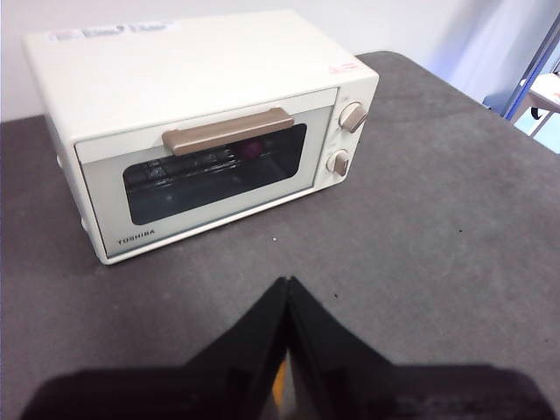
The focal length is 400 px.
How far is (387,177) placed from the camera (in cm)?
68.3

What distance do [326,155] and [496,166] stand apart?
393 millimetres

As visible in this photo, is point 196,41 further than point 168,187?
Yes

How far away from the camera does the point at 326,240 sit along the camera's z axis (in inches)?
22.24

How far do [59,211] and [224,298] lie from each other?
26.2cm

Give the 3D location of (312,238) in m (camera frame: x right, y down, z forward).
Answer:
(0.037, 0.040, 0.564)

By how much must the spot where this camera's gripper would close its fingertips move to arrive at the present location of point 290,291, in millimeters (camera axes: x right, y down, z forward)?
(0, -6, -6)

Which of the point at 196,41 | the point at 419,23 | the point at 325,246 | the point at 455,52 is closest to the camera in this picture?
the point at 196,41

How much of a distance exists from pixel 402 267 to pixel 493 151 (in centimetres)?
39.1

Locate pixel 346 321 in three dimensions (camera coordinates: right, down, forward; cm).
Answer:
(7.2, 13.4, 47.9)

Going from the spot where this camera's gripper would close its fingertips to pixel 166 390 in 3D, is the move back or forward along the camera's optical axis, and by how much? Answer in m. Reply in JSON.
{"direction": "back", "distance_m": 0.070}

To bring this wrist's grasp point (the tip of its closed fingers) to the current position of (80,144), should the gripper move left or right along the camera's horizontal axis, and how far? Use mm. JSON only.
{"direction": "left", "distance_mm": 177}

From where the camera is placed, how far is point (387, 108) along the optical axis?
0.847 meters

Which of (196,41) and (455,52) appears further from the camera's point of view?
(455,52)

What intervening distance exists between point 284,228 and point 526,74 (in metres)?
1.651

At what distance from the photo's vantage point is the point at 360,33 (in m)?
0.963

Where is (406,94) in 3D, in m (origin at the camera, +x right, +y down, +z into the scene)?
(0.270, -0.261, 0.899)

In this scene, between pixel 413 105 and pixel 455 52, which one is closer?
pixel 413 105

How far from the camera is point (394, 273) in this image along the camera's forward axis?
1.771ft

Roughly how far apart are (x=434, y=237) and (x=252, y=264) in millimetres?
279

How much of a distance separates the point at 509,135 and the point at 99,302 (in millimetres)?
820

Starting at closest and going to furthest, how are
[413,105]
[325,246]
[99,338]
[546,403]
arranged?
[546,403], [99,338], [325,246], [413,105]

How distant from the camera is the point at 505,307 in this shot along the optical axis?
20.65 inches

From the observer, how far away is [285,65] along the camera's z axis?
47.3 cm

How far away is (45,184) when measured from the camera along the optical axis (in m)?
0.569

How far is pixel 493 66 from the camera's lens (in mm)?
1470

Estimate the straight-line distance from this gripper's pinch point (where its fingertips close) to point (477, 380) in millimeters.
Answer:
74
